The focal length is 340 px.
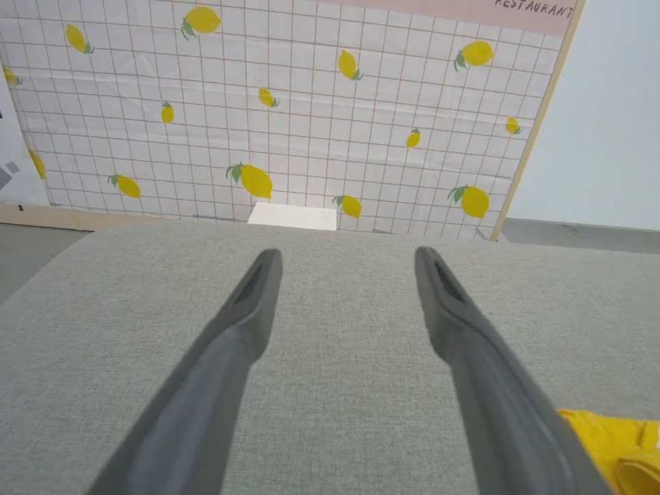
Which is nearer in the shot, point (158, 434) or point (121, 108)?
point (158, 434)

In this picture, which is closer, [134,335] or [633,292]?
[134,335]

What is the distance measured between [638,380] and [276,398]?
266 millimetres

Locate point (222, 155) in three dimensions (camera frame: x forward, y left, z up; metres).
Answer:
(0.851, 0.273, 0.236)

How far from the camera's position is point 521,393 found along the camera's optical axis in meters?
0.064

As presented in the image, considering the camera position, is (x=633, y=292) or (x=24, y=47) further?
(x=24, y=47)

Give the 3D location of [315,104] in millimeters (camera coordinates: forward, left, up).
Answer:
(781, 35, 338)

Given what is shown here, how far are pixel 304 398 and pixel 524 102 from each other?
856 mm

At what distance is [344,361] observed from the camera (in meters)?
0.242

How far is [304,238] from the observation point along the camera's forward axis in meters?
0.391

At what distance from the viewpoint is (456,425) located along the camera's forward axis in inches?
8.13

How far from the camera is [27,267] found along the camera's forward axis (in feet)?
2.809

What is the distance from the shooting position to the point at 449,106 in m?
0.780

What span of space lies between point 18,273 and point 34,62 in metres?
0.513

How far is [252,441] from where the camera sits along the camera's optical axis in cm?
19.3

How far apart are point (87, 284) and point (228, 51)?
622 mm

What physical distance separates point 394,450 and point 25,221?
123.0 cm

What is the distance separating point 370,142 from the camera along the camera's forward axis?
2.720 feet

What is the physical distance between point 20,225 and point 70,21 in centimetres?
63.3

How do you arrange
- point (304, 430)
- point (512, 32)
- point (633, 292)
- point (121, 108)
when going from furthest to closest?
point (121, 108)
point (512, 32)
point (633, 292)
point (304, 430)

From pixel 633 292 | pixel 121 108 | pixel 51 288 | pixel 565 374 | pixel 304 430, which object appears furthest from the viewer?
pixel 121 108

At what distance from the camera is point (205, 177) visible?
0.886 metres

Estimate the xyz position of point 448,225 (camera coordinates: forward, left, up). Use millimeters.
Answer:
(954, -338, 63)
